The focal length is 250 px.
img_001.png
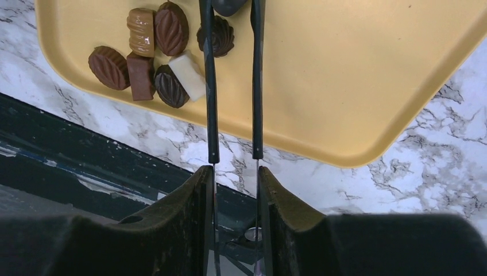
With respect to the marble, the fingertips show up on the left side of the frame.
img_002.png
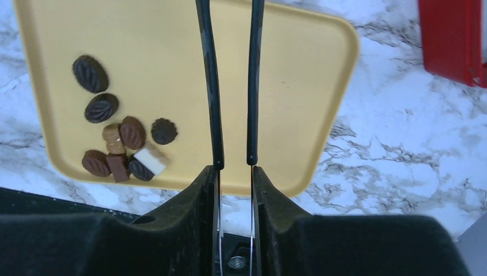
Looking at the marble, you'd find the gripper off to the left in this shot.
